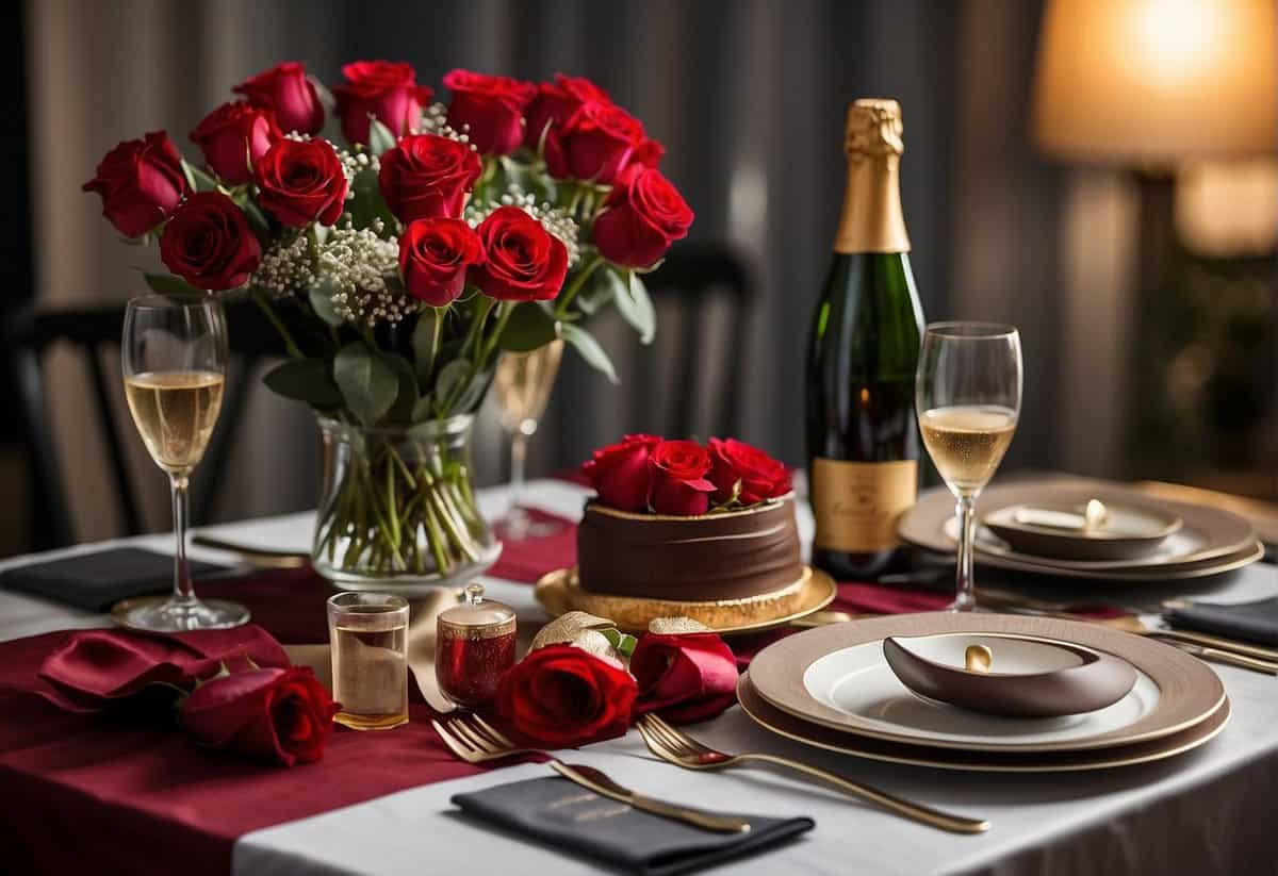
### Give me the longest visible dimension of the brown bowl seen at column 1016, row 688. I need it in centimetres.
13.6 cm end to end.

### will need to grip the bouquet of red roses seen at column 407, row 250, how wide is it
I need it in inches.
Around 14.0 in, I'd say.

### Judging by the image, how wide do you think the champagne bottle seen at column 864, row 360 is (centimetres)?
Roughly 7.5 cm.

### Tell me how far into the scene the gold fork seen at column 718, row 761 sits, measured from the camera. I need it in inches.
Its depth is about 53.3 in.

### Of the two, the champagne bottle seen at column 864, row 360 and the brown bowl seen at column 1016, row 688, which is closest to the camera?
The closer one is the brown bowl.

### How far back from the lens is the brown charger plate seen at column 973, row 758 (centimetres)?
Maybe 132.2 cm.

